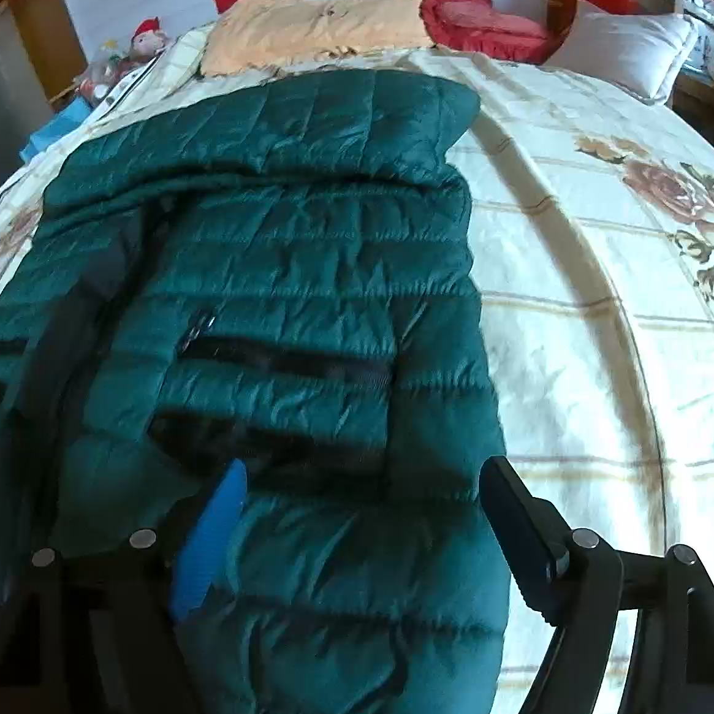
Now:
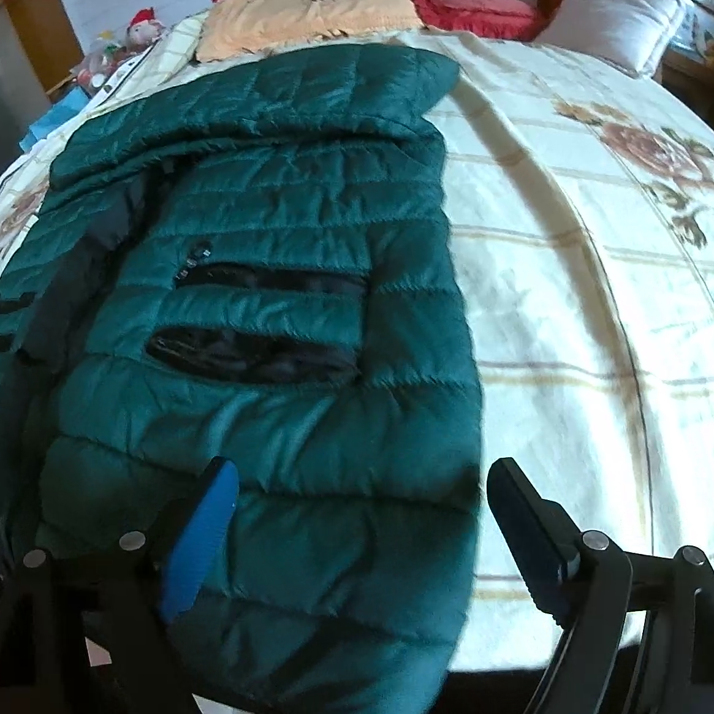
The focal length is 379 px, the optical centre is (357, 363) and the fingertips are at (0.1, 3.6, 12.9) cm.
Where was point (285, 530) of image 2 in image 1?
[312, 649]
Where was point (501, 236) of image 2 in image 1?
[530, 304]
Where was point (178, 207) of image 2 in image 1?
[177, 257]
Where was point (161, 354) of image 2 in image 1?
[166, 441]
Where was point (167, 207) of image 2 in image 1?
[166, 255]
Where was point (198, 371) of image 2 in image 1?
[208, 465]
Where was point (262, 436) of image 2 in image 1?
[283, 551]
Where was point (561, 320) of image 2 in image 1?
[590, 405]
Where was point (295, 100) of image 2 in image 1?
[306, 135]
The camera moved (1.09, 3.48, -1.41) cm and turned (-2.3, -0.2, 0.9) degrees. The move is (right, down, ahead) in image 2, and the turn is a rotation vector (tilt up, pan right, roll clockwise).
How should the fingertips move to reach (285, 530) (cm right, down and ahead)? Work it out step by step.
Same point in image 1: (312, 649)
Lens distortion: too large to triangulate
Depth by eye ≈ 11.5 cm
Right of the camera ≈ -2.4 cm
Down from the camera ≈ 5.5 cm
Offset = (right, down, depth) - fingertips = (-2.4, 5.5, 11.5) - (0.1, 3.6, 12.9) = (-2.5, 1.9, -1.4) cm
If I closed now, would that point be between the fingertips? maybe
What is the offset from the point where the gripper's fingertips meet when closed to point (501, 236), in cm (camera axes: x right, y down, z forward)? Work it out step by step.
Same point in image 1: (530, 304)
Lens distortion: too large to triangulate
Depth by eye ≈ 21.1 cm
Right of the camera ≈ 8.8 cm
Down from the camera ≈ -7.8 cm
Offset = (right, down, depth) - fingertips = (8.8, -7.8, 21.1) - (0.1, 3.6, 12.9) = (8.7, -11.4, 8.2) cm
If I closed now, would that point be between the fingertips? no
